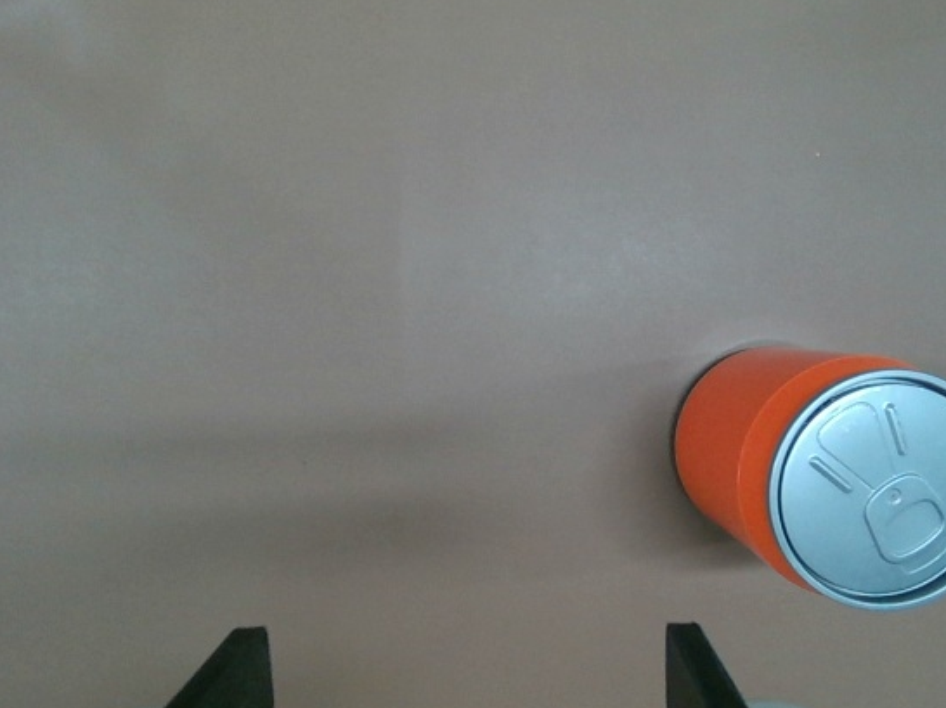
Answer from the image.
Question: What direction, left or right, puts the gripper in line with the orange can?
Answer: right

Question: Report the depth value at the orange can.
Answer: about 45.1 cm

